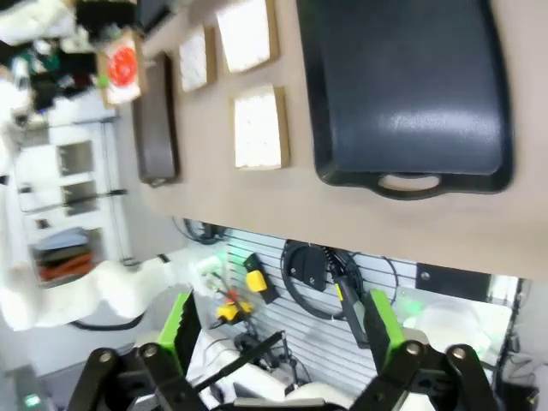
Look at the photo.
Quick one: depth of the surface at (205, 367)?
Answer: 1.134 metres
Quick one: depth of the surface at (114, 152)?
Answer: 3.653 metres
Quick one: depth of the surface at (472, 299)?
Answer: 0.465 metres
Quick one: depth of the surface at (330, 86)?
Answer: 0.436 metres
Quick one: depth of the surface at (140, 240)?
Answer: 3.586 metres
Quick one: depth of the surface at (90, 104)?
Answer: 3.272 metres
